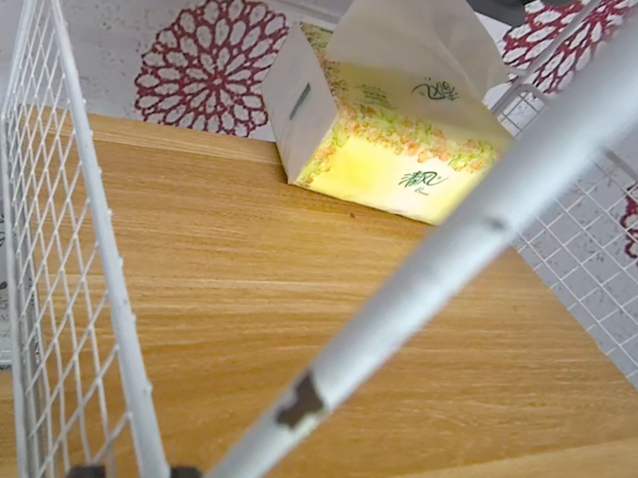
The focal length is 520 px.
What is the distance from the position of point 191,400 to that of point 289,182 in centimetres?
13.1

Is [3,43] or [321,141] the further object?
[3,43]

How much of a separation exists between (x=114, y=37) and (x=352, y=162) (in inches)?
11.23

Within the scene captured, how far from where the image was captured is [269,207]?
246mm

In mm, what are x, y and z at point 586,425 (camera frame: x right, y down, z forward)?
(103, 71, 268)

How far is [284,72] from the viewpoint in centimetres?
28.7

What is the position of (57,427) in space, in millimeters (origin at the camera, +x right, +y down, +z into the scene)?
(-66, 46, 125)

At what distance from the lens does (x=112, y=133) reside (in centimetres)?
22.0

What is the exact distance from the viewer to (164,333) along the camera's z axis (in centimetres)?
17.1

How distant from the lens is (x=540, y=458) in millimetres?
236

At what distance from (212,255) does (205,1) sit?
32.0cm

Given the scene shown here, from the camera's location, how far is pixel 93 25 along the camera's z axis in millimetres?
411

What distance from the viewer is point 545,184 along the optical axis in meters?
0.057

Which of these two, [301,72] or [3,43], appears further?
[3,43]

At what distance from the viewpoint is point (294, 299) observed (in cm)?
21.5

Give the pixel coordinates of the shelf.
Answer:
(327,317)

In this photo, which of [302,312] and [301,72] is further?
[301,72]

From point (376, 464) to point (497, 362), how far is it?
0.314 ft
